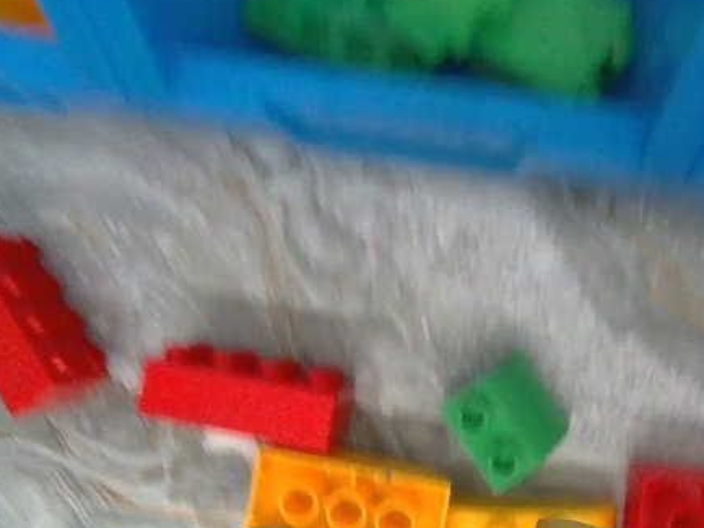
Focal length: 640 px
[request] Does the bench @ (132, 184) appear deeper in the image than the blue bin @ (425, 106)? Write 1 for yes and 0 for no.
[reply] 1
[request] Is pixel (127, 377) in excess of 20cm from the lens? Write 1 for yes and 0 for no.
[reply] 1
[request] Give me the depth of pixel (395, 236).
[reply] 22.5cm
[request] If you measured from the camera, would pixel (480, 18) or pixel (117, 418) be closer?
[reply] pixel (480, 18)
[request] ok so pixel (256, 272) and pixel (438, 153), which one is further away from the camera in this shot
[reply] pixel (256, 272)
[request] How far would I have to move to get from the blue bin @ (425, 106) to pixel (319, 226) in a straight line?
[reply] 7.4cm
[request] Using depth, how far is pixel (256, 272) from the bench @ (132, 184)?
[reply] 5.8cm
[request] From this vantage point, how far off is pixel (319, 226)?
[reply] 23.1cm
